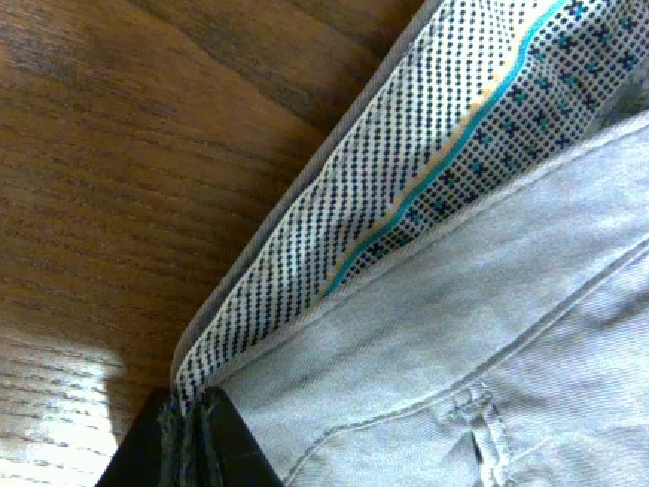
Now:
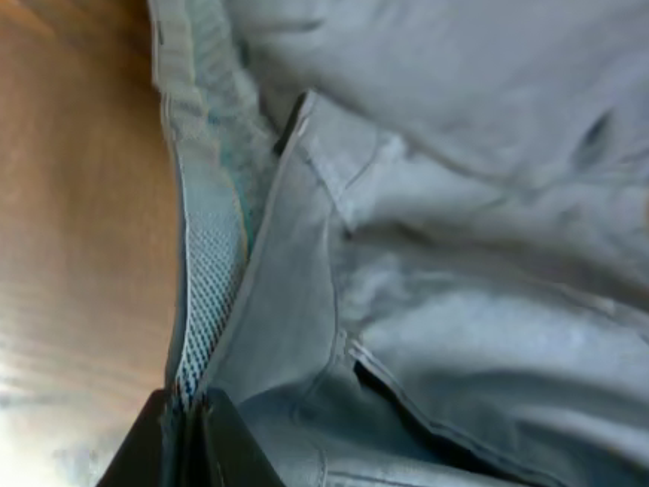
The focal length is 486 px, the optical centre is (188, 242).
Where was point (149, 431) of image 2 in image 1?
on the gripper
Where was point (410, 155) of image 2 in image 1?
out of view
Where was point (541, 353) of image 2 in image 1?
out of view
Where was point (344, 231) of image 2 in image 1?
out of view
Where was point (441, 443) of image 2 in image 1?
out of view
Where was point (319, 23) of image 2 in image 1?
out of view
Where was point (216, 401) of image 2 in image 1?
on the gripper
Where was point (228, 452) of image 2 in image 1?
on the gripper
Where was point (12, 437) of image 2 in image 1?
out of view
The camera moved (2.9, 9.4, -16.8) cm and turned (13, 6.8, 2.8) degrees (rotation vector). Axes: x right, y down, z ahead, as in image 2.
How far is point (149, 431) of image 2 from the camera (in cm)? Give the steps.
In image 1: it moves with the camera, so can't triangulate
Depth ~ 7.3 cm
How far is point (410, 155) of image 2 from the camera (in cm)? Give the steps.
In image 1: out of view, so can't triangulate
Depth ~ 27.9 cm
